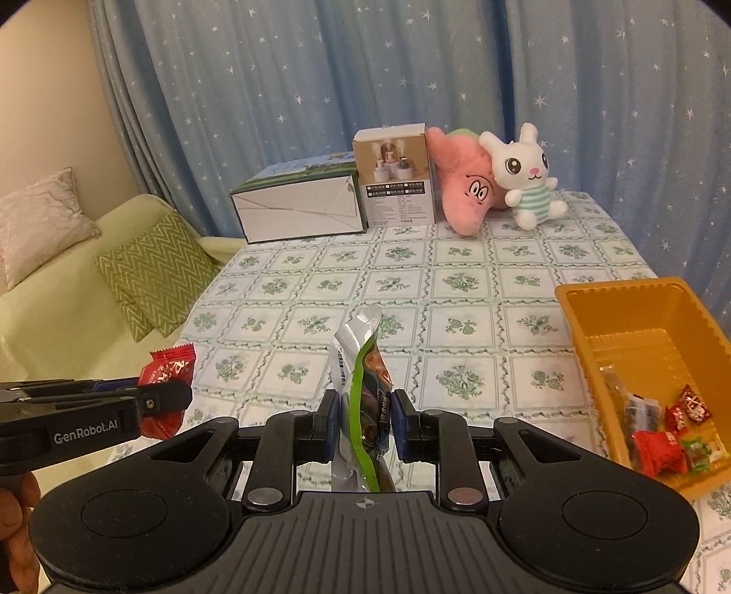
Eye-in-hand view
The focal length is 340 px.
(1) If I'm looking through this camera, how far away is point column 606, row 353 (inches)? Return JSON.
Solution: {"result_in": 13.1}
(2) How far off is point column 569, row 406 from the orange tray at column 590, row 320 (inches)? Return JSON.
Solution: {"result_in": 4.6}
(3) What's the z-distance of the orange tray at column 590, row 320 from the camera (inches)? Return JSON.
Solution: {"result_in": 13.7}
(4) Estimate depth: point column 538, row 160. Give it in inches. Return JSON.
Solution: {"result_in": 19.7}
(5) Tell me whether point column 424, row 582 is closer to the camera than point column 569, row 406. Return JSON.
Solution: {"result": true}
(6) is the camera less than 9 in away from point column 503, row 177
Return JSON.
Solution: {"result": false}
(7) I need to know which is nearer the camera, point column 643, row 254 or point column 301, row 403. Return JSON.
Solution: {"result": "point column 301, row 403"}
(8) How far from point column 643, row 254 is point column 538, row 160 (inches)? Return JSON.
Solution: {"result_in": 20.5}
